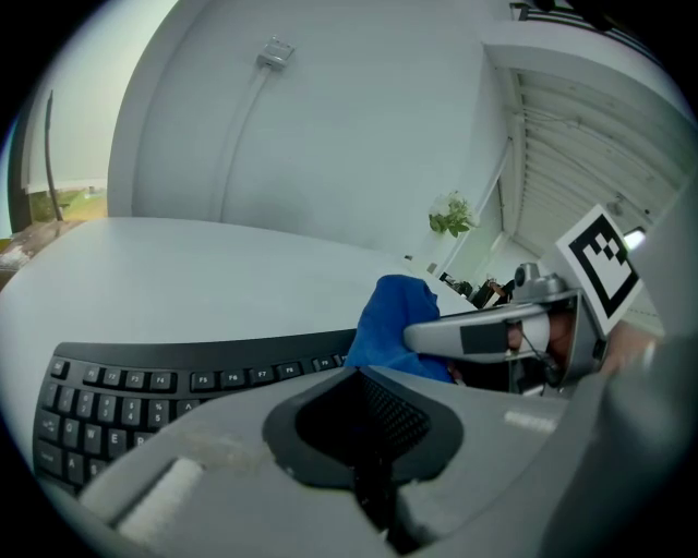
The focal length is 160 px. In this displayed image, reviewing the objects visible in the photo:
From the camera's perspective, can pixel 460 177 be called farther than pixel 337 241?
Yes

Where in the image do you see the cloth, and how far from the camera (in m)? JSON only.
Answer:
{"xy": [386, 322], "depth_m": 0.132}

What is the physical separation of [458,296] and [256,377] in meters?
0.711

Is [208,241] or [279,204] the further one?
[279,204]

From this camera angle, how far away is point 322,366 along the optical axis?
12.0cm

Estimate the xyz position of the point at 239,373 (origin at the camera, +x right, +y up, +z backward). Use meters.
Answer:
(-0.075, -0.059, -0.087)

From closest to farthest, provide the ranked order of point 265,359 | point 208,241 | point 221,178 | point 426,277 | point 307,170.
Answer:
point 265,359
point 208,241
point 221,178
point 307,170
point 426,277

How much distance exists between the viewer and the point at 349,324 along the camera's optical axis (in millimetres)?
216

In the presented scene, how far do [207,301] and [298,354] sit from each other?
12.4 cm

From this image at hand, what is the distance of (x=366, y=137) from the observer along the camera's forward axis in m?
0.503

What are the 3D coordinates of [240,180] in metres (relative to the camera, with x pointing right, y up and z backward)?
(-0.339, 0.306, -0.385)

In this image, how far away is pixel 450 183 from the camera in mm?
922

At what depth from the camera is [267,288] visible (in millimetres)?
209

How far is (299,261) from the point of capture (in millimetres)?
318

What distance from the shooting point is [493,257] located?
332.8 cm

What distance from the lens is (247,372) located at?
9.1 cm

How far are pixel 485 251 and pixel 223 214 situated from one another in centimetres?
433.9

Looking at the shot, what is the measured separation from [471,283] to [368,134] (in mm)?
4318
